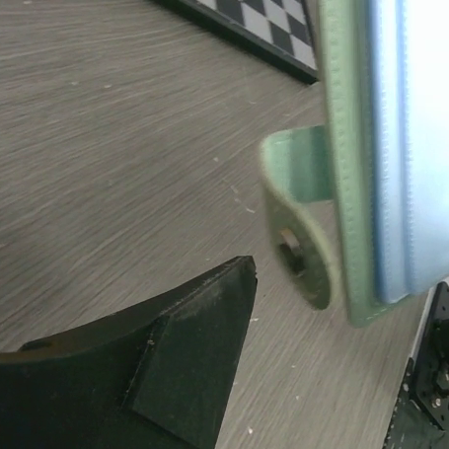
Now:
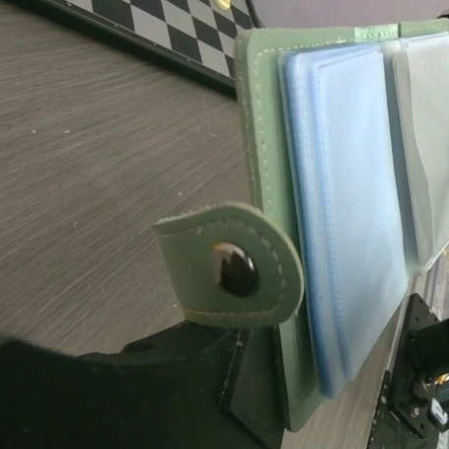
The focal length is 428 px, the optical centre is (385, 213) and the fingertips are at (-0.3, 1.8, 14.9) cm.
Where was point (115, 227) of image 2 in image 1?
[151, 188]
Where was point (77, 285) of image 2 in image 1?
[109, 245]
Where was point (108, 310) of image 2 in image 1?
[138, 273]
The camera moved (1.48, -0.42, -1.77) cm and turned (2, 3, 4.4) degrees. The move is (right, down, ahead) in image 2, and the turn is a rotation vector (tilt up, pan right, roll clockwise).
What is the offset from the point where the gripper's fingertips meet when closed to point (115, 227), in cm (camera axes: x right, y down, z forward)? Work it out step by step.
In image 1: (151, 188)
Lens distortion: small
Without the rotation = (151, 188) rotated by (-2, -3, -4.4) degrees = (121, 222)
Shift in x = 121 - 115 = 6 px, too small to triangulate
Depth by eye ~ 30.6 cm
Right of the camera ~ -19.5 cm
Down from the camera ~ 1.0 cm
From the fingertips = (right, down, depth) - fingertips = (-19.5, 1.0, 30.6) - (-0.3, 1.8, 14.9) = (-19.2, -0.8, 15.7) cm
Between the fingers? no
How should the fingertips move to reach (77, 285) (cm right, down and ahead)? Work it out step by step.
In image 1: (109, 245)
Lens distortion: small
Without the rotation = (109, 245) rotated by (-2, -3, -4.4) degrees = (79, 284)
Shift in x = 79 - 77 = 2 px, too small to triangulate
Depth by eye ~ 26.7 cm
Right of the camera ~ -19.5 cm
Down from the camera ~ 4.5 cm
From the fingertips = (right, down, depth) - fingertips = (-19.5, 4.5, 26.7) - (-0.3, 1.8, 14.9) = (-19.2, 2.7, 11.8) cm
Between the fingers? no
